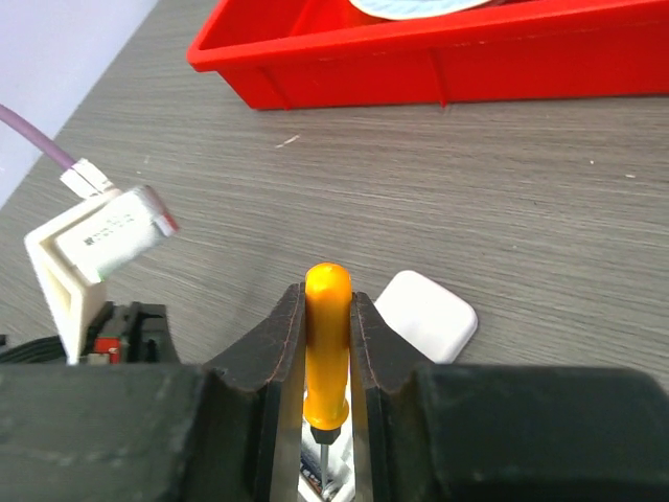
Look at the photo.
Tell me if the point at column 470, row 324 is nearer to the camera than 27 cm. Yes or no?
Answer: yes
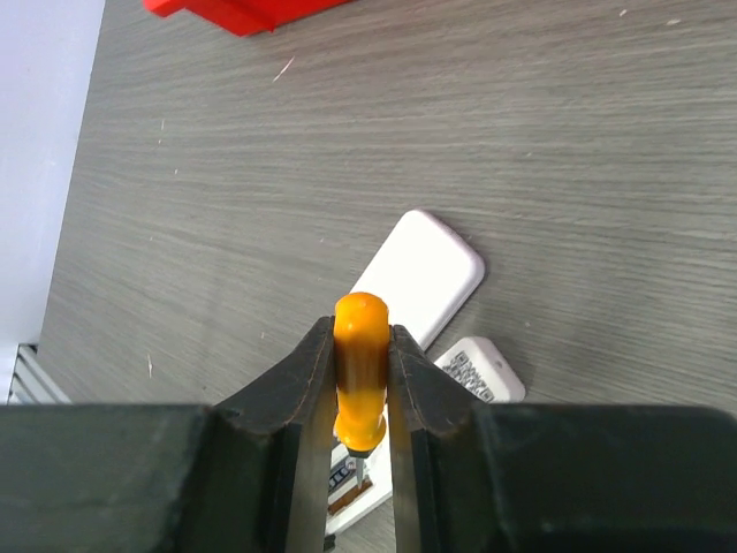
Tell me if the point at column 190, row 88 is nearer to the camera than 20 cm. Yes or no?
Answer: no
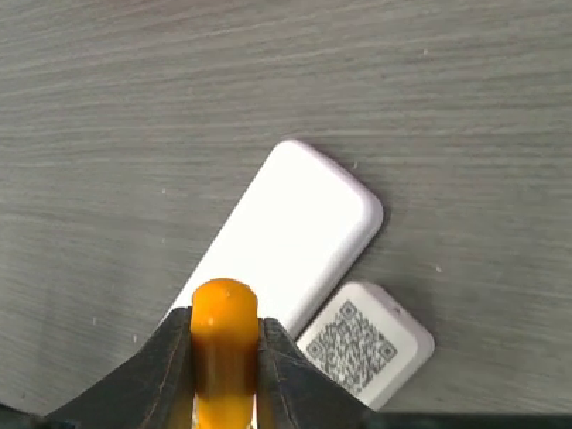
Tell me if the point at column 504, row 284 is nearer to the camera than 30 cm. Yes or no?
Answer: yes
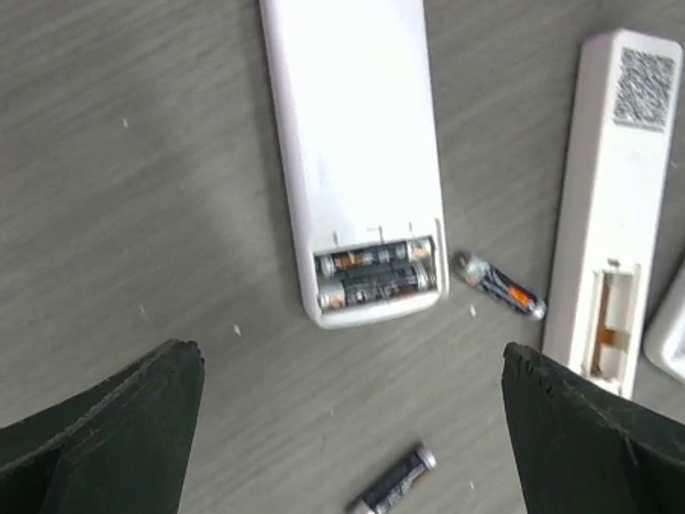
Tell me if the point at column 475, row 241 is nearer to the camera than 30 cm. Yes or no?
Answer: yes
